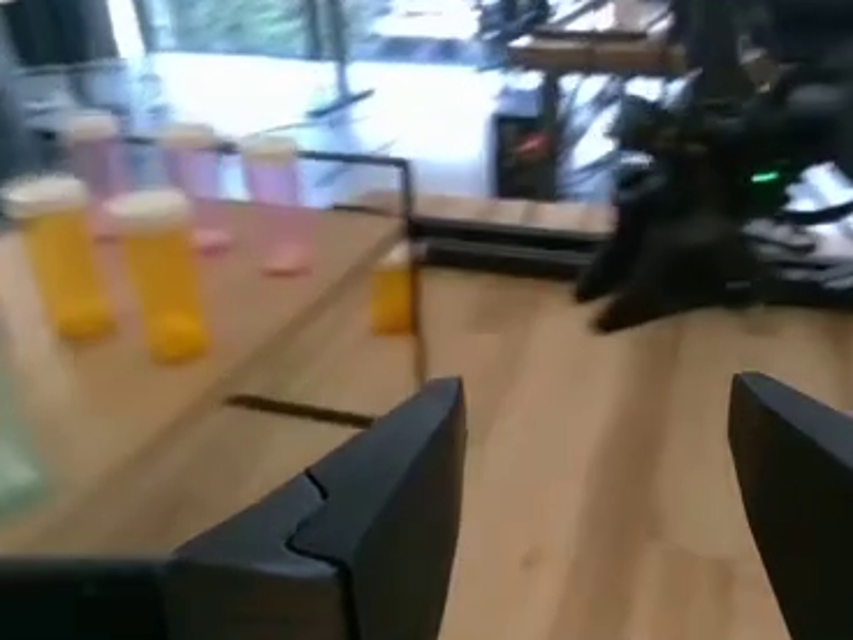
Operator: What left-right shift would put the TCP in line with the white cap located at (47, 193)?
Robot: Left by 18.8 centimetres.
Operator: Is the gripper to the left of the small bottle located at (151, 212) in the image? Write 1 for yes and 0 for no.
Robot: 0
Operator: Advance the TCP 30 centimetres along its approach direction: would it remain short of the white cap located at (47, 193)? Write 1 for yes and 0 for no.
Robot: 0
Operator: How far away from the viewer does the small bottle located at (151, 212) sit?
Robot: 25.8 centimetres.
